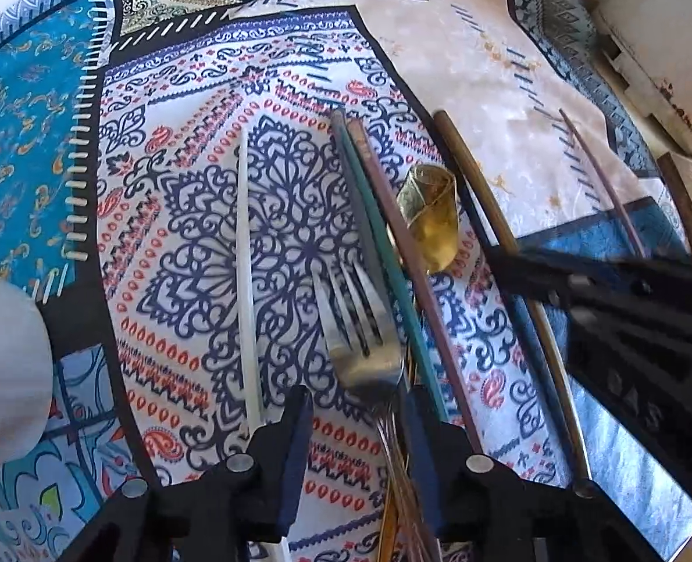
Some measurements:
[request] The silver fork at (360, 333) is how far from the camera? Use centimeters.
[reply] Around 12.7 cm.
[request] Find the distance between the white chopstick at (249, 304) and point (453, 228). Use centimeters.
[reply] I get 9.0 cm.
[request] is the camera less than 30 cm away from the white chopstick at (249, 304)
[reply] yep
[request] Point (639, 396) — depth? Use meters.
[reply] The camera is 0.056 m from point (639, 396).
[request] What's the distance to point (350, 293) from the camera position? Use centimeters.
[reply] Maybe 13.6 cm.
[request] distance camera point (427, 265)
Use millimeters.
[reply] It's about 145 mm away.
